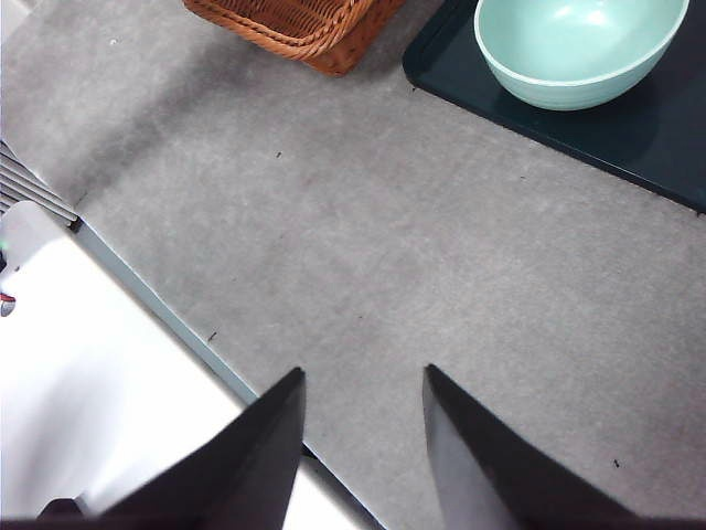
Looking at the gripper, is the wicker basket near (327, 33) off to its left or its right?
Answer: left
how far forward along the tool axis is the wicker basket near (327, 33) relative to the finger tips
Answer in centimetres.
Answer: 28.9 centimetres
